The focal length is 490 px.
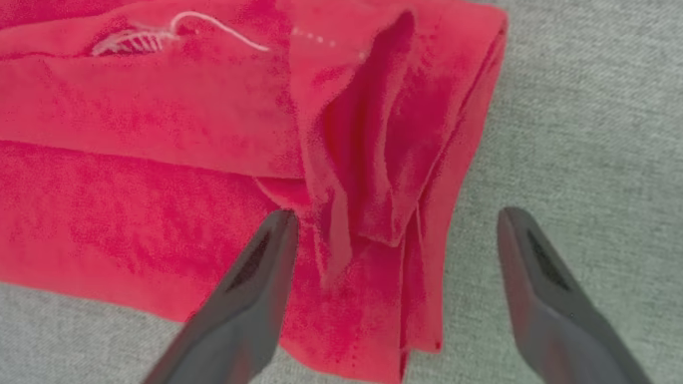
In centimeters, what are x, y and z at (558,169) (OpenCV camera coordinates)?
(5.6, -0.6, 12.3)

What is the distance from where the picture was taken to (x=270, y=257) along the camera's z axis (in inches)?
3.65

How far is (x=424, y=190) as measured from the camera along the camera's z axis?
0.113 m

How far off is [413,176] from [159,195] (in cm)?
7.2

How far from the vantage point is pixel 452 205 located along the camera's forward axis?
0.120 meters

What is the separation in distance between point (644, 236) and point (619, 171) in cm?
1.8

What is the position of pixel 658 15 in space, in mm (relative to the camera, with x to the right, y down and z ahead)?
(79, -43, 112)

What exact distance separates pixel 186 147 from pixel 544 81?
0.092 metres

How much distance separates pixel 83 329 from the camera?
169mm

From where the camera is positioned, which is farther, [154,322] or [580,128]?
[154,322]

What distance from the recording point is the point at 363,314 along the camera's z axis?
0.438 feet

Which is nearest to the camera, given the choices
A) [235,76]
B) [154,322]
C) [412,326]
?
[235,76]

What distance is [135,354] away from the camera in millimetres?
166

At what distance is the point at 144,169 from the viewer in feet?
0.454

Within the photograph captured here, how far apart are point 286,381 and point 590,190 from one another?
10.2cm

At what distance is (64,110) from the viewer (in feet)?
0.428

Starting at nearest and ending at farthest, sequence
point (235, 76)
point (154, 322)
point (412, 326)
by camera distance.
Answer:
point (235, 76)
point (412, 326)
point (154, 322)

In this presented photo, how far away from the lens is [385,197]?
0.112 meters

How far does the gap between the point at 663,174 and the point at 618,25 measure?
0.039 metres

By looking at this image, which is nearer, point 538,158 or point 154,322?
point 538,158

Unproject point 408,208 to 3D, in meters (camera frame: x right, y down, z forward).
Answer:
(0.015, 0.004, 0.113)

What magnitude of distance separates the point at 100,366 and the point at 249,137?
103mm

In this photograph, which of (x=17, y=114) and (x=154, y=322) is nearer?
(x=17, y=114)
